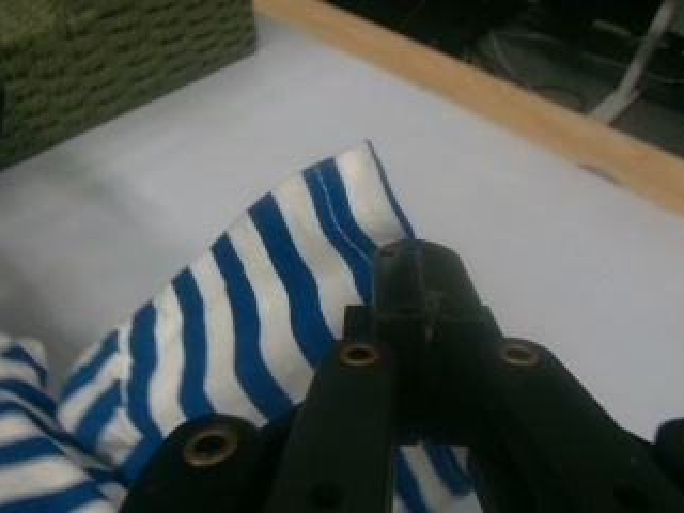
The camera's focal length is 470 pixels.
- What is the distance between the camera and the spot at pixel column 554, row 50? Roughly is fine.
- 1.70 metres
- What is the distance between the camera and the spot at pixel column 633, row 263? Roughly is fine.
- 0.27 metres
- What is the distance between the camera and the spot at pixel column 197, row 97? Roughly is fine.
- 0.37 metres
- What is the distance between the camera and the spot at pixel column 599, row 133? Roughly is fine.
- 0.38 metres
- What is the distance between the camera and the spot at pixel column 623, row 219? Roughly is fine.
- 0.29 metres
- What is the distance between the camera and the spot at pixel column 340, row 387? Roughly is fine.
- 0.06 metres
